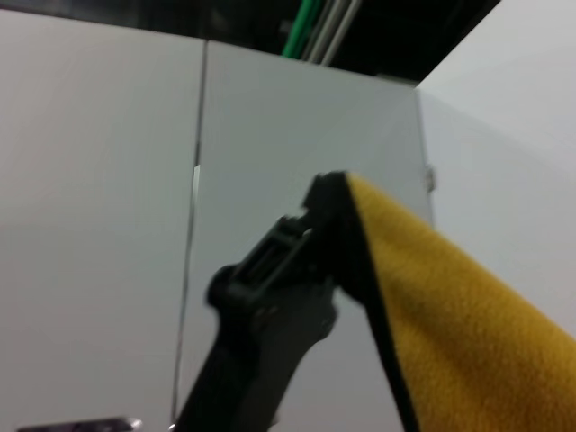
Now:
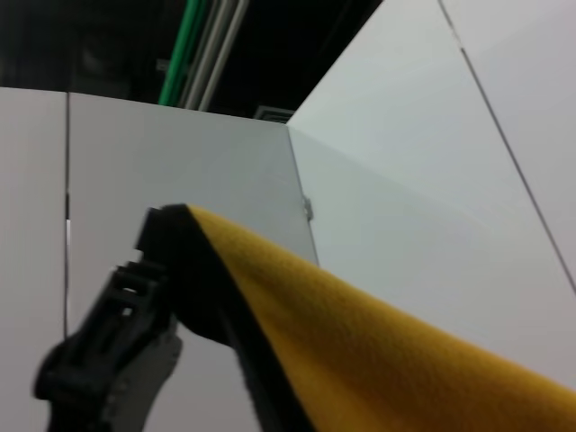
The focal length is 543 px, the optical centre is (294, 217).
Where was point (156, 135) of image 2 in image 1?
[285, 89]
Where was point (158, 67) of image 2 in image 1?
[282, 29]
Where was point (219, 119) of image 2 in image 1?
[347, 77]
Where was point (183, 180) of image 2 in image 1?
[307, 136]
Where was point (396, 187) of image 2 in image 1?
[538, 161]
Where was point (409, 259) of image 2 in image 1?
[544, 241]
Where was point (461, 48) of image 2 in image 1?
out of view
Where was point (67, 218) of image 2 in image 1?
[196, 164]
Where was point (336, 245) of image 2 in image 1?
[458, 218]
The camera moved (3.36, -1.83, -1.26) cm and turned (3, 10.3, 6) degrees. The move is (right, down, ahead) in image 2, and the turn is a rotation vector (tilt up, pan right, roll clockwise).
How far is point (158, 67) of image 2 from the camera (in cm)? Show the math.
Match in image 1: (282, 29)
Lens distortion: small
Without the rotation = (282, 29) rotated by (-3, -10.3, -6) degrees = (166, 64)
Disparity in x = 166 - 158 = 8 px, too small to triangulate
Estimated depth ≈ 279.6 cm
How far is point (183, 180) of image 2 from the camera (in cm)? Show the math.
Match in image 1: (307, 136)
Lens distortion: small
Without the rotation = (307, 136) rotated by (-3, -10.3, -6) degrees = (202, 168)
Disparity in x = 202 - 183 = 19 px
Pixels from centre = 202 - 294 = -92 px
Depth = (focal length * move right - pixels from centre * move ahead) / disparity = (543 * 3.36 - (-92) * (-1.26)) / 19 = (1824.48 - 115.92) / 19 = 1708.56 / 19 = 89.9 cm
